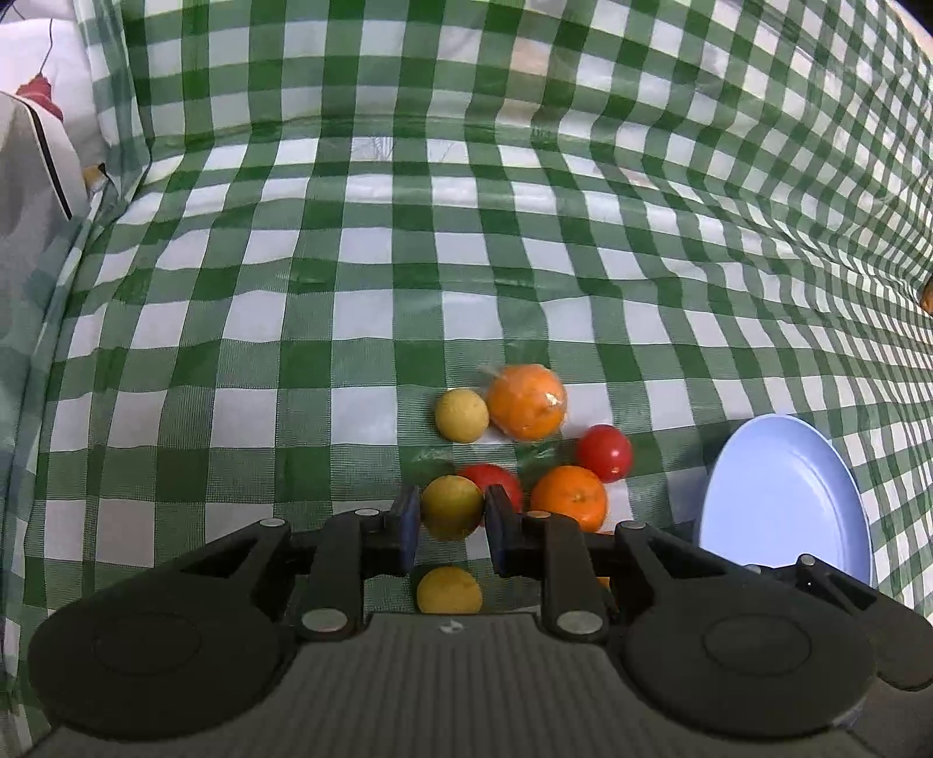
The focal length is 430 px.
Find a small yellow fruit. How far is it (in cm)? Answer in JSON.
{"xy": [461, 417], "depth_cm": 20.3}
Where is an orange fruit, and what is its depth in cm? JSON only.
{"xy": [526, 398], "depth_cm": 20.0}
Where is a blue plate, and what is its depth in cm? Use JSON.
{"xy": [782, 495], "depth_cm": 22.8}
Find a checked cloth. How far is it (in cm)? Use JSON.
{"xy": [351, 209], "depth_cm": 27.1}
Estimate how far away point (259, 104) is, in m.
0.271
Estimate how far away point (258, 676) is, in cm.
4.4
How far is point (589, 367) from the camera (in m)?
0.247
